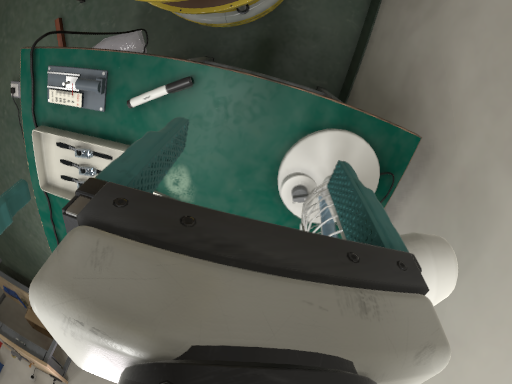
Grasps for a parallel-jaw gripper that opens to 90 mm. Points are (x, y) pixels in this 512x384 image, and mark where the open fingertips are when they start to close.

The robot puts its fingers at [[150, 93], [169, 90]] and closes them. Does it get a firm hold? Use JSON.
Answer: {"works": false, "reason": "too_narrow"}

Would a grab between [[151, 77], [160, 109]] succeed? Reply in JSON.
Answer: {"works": true}

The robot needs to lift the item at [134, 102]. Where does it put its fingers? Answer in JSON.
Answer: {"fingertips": [[156, 82], [163, 101]]}

